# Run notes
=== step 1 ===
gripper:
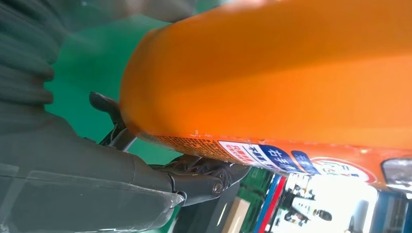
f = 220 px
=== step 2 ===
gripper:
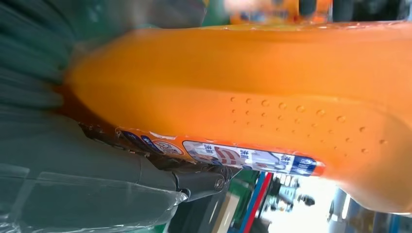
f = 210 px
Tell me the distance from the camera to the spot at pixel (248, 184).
about 274.8 centimeters

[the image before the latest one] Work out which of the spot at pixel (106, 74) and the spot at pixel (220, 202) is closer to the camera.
the spot at pixel (106, 74)

